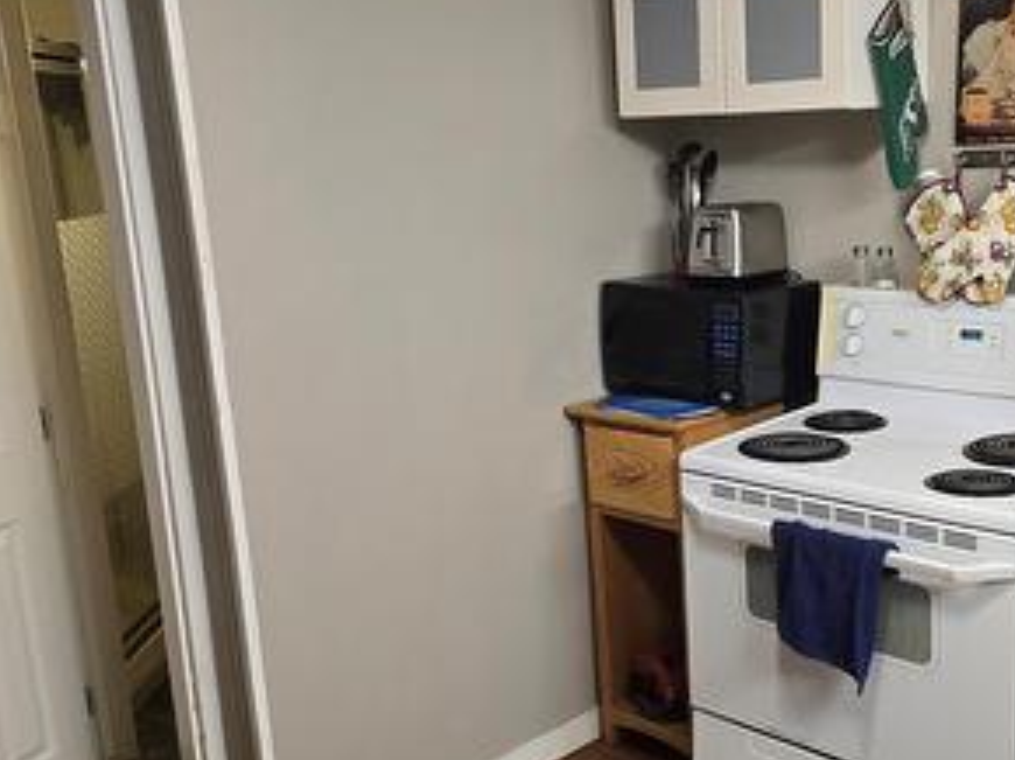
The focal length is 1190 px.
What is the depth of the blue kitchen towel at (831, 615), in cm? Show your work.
Endpoints: (857, 535), (857, 688)
Real span ≈ 28.7 cm
Span in pixels = 688 − 535 = 153 px
Distance = focal length × real span / span in pixels = 1190 × 28.7 / 153 = 223.2 cm
